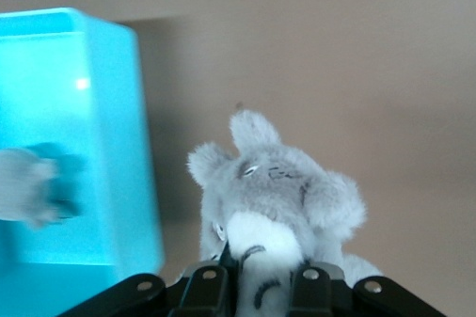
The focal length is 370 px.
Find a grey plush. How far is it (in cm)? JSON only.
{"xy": [21, 187], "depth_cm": 41.8}
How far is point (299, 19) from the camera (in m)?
0.39
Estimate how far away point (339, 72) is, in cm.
39.7
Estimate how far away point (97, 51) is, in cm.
34.2
